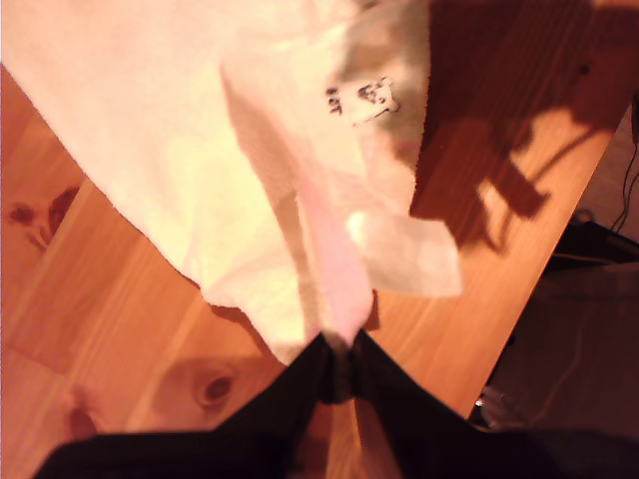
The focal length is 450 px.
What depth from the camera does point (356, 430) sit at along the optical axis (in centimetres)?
27.4

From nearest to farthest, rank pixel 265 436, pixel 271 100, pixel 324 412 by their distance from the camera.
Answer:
pixel 265 436
pixel 324 412
pixel 271 100

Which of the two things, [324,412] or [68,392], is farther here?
[68,392]

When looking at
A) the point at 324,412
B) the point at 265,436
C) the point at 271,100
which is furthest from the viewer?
the point at 271,100

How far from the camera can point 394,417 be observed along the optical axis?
8.3 centimetres

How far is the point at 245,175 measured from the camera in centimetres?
25.2

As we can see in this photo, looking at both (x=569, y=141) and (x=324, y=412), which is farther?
(x=569, y=141)

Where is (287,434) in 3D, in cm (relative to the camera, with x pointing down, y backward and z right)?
(3.2, -7.7, -0.7)

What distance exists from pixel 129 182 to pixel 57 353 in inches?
4.42

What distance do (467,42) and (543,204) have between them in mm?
110

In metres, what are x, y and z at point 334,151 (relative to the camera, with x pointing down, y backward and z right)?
(-0.045, -0.209, 0.002)

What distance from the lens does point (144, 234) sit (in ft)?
0.898

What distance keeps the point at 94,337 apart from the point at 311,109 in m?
0.188

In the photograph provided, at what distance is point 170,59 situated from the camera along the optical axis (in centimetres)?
27.5

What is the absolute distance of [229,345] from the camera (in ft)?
0.900

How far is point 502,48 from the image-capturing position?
27.9 centimetres

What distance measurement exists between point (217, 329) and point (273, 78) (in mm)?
149

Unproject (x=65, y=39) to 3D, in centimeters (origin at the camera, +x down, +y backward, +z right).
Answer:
(-12.8, -27.6, -16.2)

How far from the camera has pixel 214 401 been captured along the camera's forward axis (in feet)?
0.898

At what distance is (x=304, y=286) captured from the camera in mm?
190

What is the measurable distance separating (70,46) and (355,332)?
0.269 metres

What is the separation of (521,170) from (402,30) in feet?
0.367

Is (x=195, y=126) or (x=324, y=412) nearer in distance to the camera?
(x=324, y=412)
